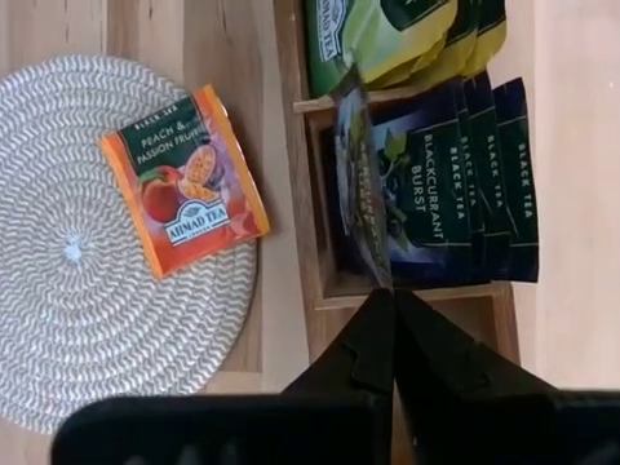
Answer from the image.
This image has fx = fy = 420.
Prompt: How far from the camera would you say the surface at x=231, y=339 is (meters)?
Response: 0.215

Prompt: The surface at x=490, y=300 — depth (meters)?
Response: 0.148

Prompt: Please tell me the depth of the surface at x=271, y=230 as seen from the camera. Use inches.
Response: 8.5

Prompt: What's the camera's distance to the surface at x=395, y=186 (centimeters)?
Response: 15.2

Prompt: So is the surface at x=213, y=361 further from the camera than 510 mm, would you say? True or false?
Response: False

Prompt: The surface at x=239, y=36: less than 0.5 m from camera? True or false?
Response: True

